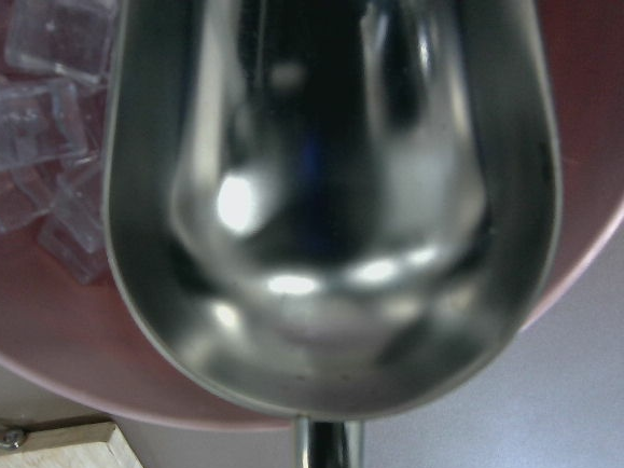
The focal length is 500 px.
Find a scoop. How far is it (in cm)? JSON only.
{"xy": [333, 193], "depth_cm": 12.3}
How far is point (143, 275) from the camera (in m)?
0.134
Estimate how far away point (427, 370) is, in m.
0.126
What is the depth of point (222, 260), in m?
0.129
